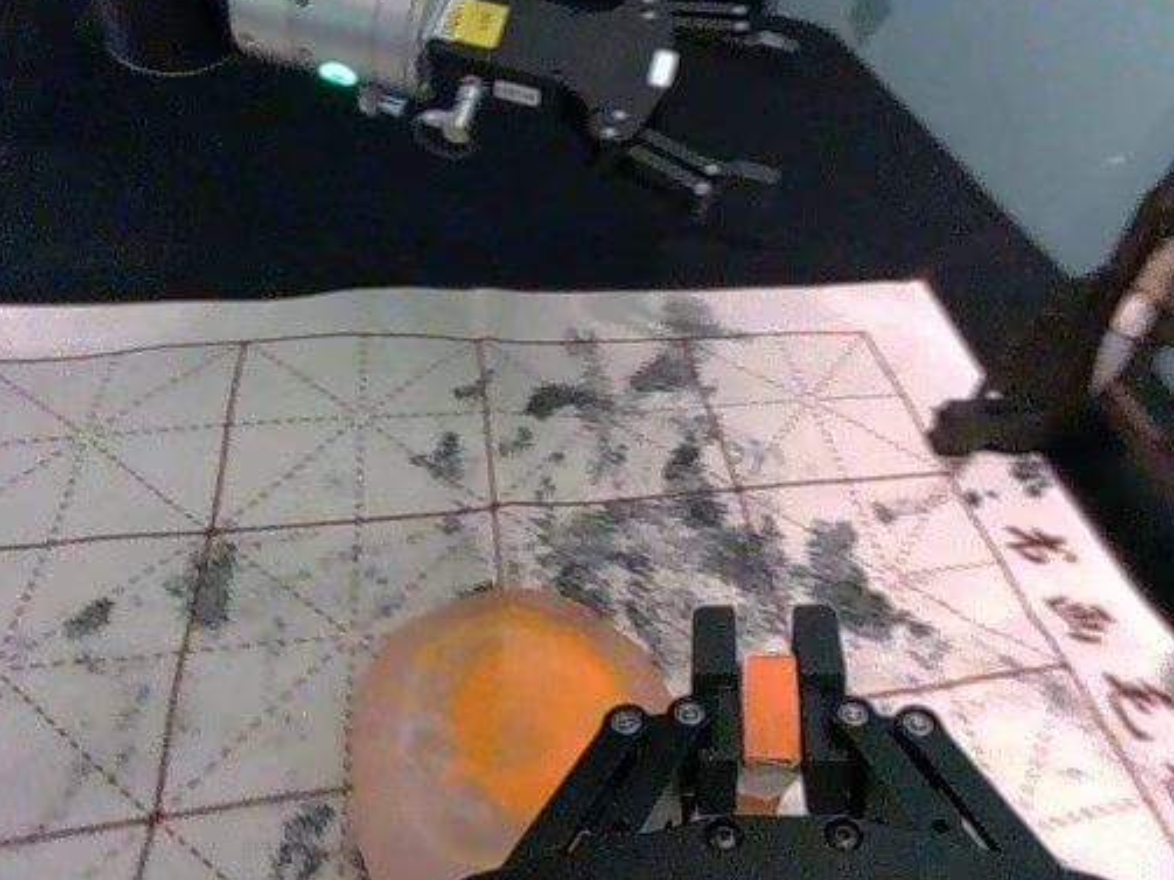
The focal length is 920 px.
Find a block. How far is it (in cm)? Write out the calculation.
Pixel: (773, 715)
Edge pixels: (771, 654), (771, 764)
Apparent size = 764 − 654 = 110 px
Actual size ≈ 1.6 cm
Depth = focal length × actual size / apparent size = 920 × 1.6 / 110 = 13.4 cm
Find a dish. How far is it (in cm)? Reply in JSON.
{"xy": [402, 771], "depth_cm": 26.2}
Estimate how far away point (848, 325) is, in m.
0.486
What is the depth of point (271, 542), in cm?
32.6
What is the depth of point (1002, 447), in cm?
42.2
